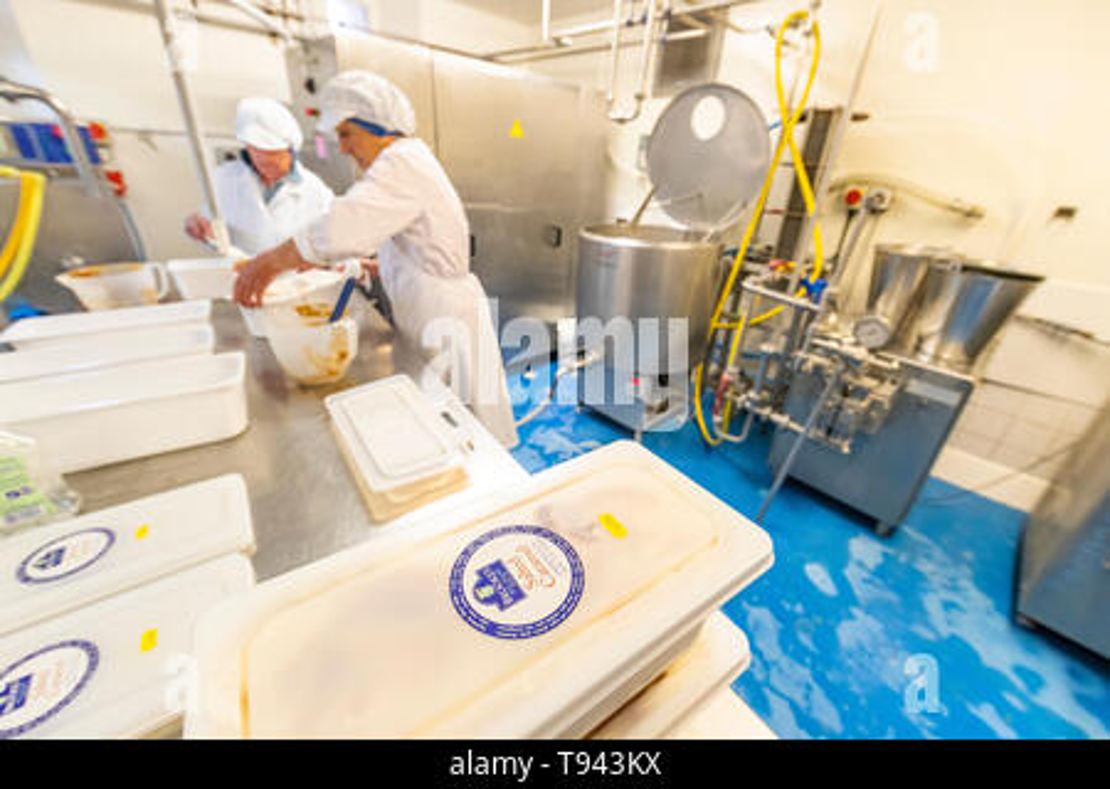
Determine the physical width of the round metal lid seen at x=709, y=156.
56 cm.
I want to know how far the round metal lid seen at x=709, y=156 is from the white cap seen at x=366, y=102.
123 cm.
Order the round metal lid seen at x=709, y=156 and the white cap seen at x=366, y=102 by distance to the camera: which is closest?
The white cap.
